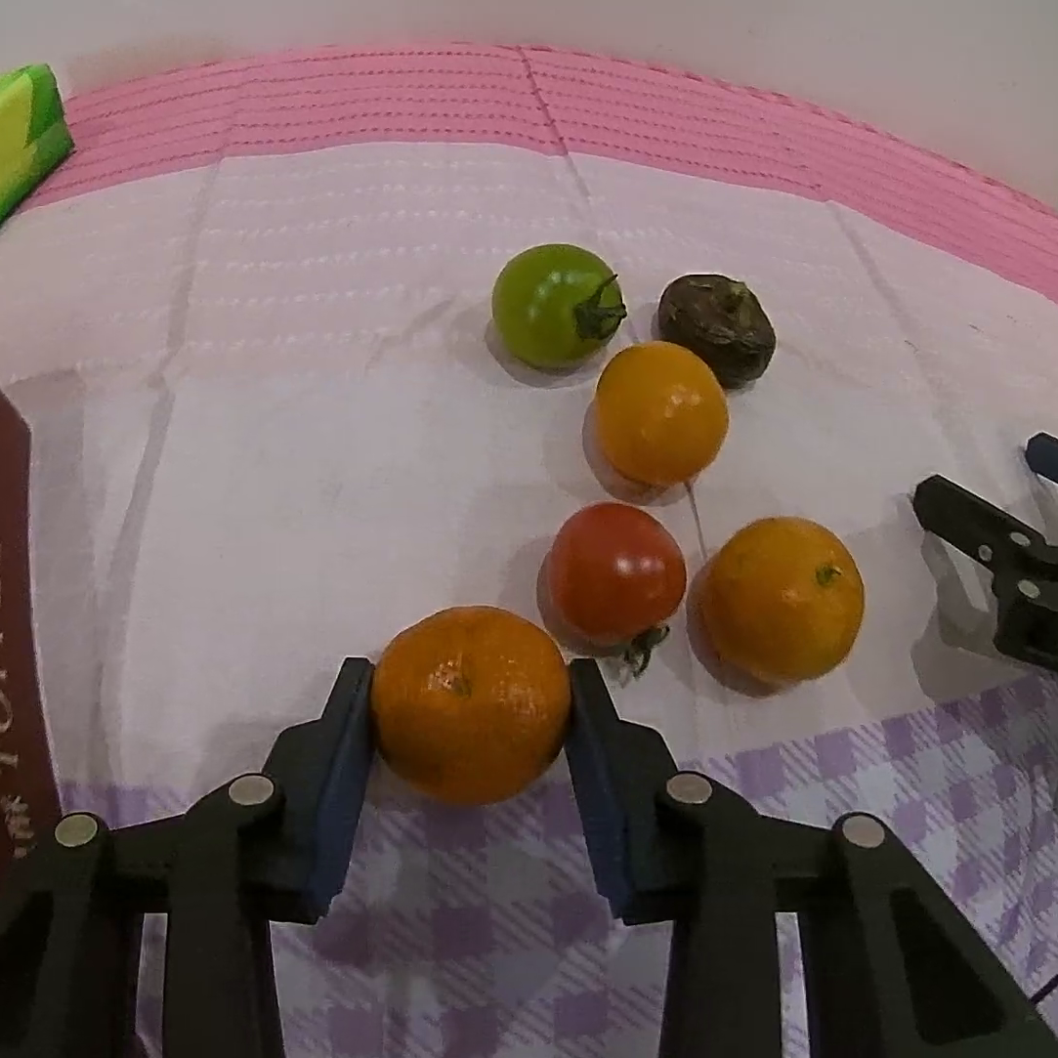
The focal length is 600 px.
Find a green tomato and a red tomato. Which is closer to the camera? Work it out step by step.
Green tomato: pixel (559, 309), depth: about 15.1 cm
Red tomato: pixel (613, 569), depth: about 12.3 cm
Comparison: 12.3 < 15.1
Answer: red tomato
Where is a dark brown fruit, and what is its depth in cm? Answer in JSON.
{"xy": [716, 317], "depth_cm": 16.5}
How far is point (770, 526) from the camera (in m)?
0.130
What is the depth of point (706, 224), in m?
0.221
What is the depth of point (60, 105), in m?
0.203
